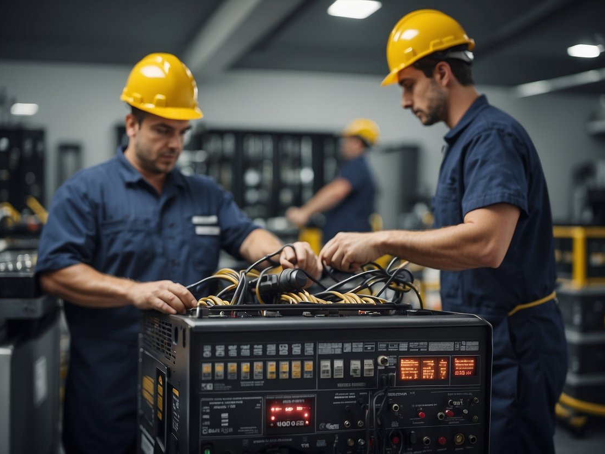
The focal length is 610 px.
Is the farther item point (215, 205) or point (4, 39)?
point (4, 39)

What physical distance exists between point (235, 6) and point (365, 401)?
4665 millimetres

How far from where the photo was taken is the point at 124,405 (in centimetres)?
151

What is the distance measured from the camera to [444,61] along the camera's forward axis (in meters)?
1.48

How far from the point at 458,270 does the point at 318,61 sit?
6562 millimetres

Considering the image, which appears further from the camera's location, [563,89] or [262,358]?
[563,89]

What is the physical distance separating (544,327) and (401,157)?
23.2 ft

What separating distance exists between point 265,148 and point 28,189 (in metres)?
2.93

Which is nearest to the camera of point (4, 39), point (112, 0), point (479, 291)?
point (479, 291)

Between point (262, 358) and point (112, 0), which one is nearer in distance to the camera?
point (262, 358)

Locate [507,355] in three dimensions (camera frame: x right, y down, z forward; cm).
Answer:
(46, 29, 135)

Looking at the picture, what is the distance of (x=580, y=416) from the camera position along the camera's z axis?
3.38 m

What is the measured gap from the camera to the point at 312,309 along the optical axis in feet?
3.09

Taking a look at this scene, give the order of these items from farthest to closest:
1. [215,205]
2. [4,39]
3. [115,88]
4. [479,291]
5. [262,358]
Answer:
1. [115,88]
2. [4,39]
3. [215,205]
4. [479,291]
5. [262,358]

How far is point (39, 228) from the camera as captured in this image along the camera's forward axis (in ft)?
13.6

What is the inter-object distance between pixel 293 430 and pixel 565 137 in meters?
9.20

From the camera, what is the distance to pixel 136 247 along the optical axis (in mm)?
1580

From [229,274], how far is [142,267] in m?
0.48

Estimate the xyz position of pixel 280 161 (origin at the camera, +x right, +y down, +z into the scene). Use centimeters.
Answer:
(-29, -85, 788)

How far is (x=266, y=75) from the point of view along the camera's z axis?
8033mm

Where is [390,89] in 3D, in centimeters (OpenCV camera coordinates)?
(123, -191, 845)

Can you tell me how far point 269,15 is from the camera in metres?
4.76

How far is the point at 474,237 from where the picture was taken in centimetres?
124
